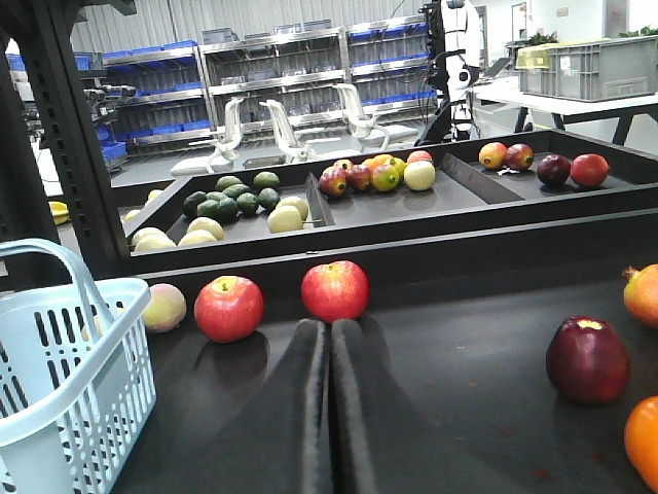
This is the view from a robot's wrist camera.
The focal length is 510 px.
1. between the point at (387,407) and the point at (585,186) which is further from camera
The point at (585,186)
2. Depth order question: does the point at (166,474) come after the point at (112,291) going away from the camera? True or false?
False
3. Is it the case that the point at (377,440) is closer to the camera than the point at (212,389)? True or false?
True
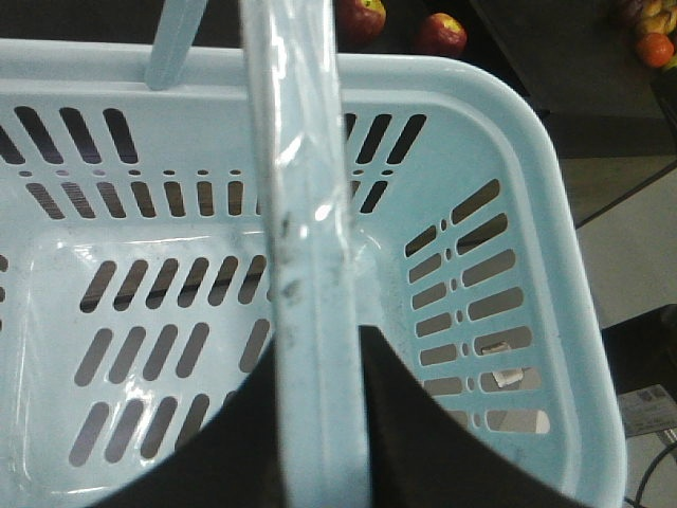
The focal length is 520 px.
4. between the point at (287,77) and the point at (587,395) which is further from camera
The point at (587,395)
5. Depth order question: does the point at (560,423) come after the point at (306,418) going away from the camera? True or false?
True
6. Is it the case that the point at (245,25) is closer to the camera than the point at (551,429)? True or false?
True
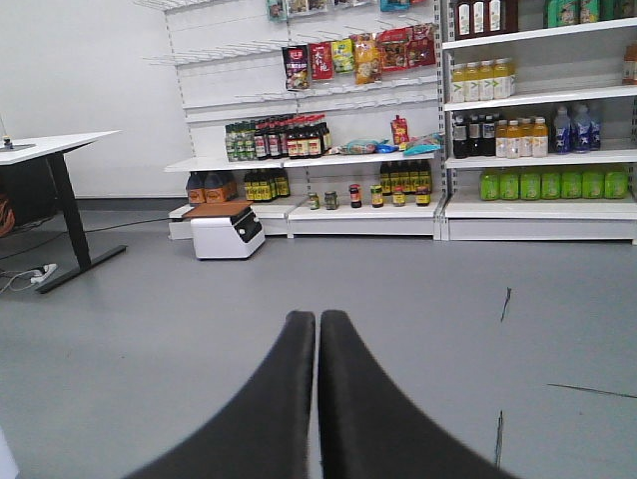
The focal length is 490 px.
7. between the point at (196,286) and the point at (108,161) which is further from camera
The point at (108,161)
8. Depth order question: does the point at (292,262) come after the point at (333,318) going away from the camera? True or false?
True
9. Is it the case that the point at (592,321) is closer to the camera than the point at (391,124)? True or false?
True
